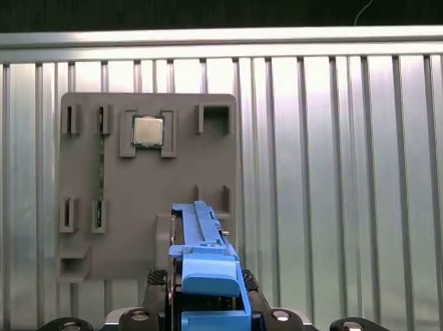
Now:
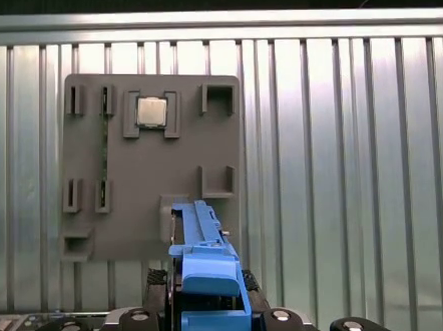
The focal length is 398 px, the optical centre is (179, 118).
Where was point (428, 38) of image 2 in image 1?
[426, 56]
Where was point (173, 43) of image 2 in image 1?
[170, 61]
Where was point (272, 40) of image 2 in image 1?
[269, 58]
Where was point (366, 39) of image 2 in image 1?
[363, 57]
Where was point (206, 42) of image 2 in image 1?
[203, 60]
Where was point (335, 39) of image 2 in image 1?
[332, 57]
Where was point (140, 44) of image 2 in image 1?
[137, 62]
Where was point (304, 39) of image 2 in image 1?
[301, 57]
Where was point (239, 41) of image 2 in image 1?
[236, 59]
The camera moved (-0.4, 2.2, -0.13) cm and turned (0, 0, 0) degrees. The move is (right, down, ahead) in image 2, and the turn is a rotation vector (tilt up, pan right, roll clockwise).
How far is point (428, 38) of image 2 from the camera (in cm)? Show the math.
Match in image 1: (426, 56)
Lens distortion: small
Corrected for the turn = (426, 56) rotated by (0, 0, 0) degrees = (426, 56)
Shift in y = 56 - 38 = 18 px
Pixels from centre = 56 - 118 = -62 px
Depth = (focal length × move down - pixels from centre × move ahead) / shift = (398 × 2.2 - (-62) × (-0.13)) / 18 = (875.6 - 8.06) / 18 = 867.54 / 18 = 48.2 cm
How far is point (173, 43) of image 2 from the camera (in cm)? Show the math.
Match in image 1: (170, 61)
Lens distortion: small
Corrected for the turn = (170, 61) rotated by (0, 0, 0) degrees = (170, 61)
Shift in y = 61 - 43 = 18 px
Pixels from centre = 61 - 118 = -57 px
Depth = (focal length × move down - pixels from centre × move ahead) / shift = (398 × 2.2 - (-57) × (-0.13)) / 18 = (875.6 - 7.41) / 18 = 868.19 / 18 = 48.2 cm
